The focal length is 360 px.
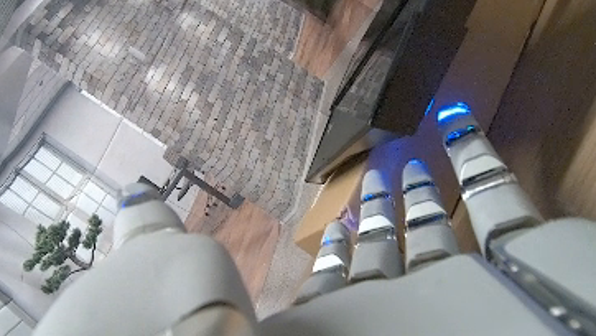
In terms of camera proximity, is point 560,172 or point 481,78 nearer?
point 560,172

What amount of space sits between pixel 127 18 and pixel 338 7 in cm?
45.5

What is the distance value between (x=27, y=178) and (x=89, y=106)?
208mm

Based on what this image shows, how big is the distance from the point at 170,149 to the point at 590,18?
711 mm

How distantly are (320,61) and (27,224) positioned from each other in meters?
0.725

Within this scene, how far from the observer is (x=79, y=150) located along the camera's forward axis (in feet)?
2.542

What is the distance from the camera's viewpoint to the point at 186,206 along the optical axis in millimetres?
765

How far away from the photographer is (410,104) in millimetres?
157

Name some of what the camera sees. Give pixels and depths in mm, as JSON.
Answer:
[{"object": "router", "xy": [420, 32], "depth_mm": 157}]

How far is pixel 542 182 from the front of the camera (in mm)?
168

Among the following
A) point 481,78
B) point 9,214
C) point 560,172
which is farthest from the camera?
point 9,214

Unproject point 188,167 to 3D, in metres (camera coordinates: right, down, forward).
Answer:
(-0.239, -0.001, 0.770)

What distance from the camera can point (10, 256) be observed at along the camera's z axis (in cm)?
75.2

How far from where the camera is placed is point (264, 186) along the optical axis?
76.6 cm

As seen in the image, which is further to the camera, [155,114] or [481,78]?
[155,114]

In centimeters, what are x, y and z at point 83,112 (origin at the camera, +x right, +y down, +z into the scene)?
(-48.0, -11.3, 77.9)

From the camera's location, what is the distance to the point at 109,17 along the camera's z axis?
787mm

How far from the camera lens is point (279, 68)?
0.774m
